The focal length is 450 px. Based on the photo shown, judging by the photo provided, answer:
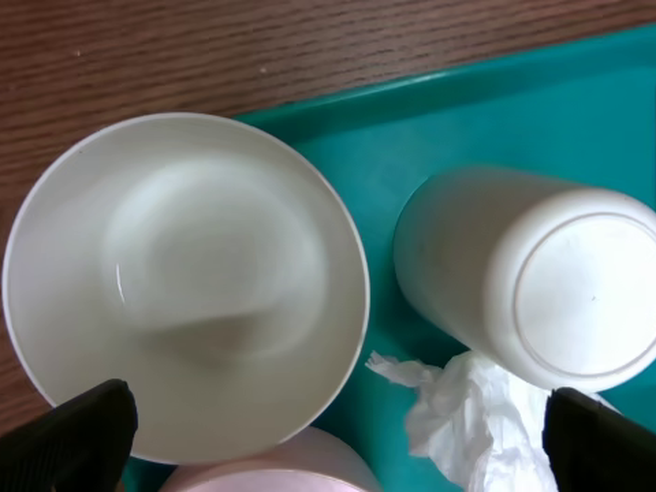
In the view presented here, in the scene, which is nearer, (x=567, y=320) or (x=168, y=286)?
(x=567, y=320)

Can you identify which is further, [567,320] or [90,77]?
[90,77]

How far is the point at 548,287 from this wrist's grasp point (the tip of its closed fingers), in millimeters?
61

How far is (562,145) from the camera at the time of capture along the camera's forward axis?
0.621ft

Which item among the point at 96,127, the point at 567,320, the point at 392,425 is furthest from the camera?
the point at 392,425

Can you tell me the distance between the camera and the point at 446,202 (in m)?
0.157

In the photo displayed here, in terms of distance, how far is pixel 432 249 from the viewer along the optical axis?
0.152m

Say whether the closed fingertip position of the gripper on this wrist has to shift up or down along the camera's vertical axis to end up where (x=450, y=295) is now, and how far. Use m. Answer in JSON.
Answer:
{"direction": "up", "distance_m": 0.019}

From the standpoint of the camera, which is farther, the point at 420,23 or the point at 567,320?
the point at 420,23

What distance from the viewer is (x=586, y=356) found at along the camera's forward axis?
0.377 feet

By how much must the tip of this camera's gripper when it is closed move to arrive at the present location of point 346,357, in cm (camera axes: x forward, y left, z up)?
(5.7, -0.4, -0.4)

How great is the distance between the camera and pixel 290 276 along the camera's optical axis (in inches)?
7.61

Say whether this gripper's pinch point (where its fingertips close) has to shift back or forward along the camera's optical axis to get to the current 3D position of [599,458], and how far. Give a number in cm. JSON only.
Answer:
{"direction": "back", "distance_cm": 2.0}

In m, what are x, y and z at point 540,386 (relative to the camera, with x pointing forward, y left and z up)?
(0.119, -0.058, -0.038)

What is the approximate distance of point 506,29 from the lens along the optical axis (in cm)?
18.5

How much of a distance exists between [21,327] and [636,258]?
184 mm

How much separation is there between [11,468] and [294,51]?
0.550ft

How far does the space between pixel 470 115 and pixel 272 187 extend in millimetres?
89

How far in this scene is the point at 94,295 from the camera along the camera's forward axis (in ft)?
0.592

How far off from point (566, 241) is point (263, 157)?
10.3 centimetres

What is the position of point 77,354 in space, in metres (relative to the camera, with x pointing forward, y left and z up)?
(0.163, 0.091, -0.040)

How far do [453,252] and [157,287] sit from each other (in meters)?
0.126

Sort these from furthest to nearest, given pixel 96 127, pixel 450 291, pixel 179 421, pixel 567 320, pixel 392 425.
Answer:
1. pixel 392 425
2. pixel 96 127
3. pixel 179 421
4. pixel 450 291
5. pixel 567 320

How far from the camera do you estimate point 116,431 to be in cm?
8.9

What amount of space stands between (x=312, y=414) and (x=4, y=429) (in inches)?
6.00

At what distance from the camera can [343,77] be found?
18.6cm

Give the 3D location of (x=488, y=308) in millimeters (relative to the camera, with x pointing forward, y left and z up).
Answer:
(114, -42, -16)
